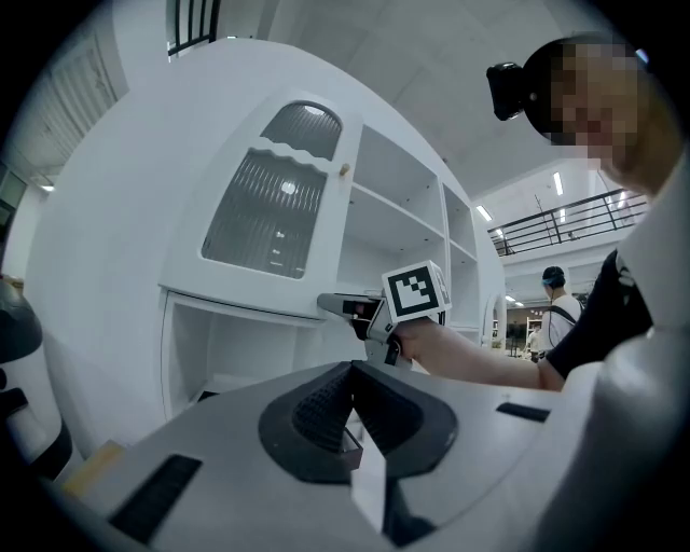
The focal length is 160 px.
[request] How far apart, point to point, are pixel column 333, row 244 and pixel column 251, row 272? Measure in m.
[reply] 0.155 m
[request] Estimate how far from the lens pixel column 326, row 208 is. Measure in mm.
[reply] 313 mm
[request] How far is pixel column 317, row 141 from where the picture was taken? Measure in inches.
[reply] 13.1 in
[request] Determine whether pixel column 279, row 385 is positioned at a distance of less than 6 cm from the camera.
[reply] no
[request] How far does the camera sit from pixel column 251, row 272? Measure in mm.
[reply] 238 mm
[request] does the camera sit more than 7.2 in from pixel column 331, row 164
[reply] yes
